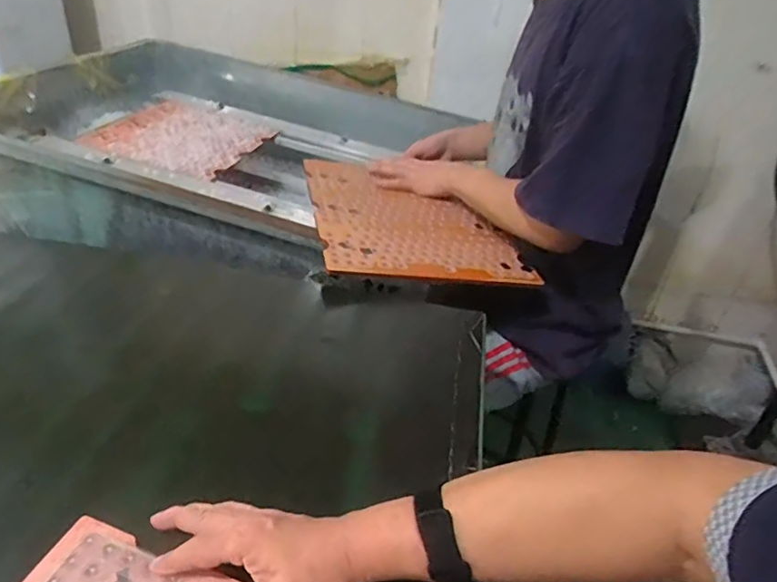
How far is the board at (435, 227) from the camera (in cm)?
92.6
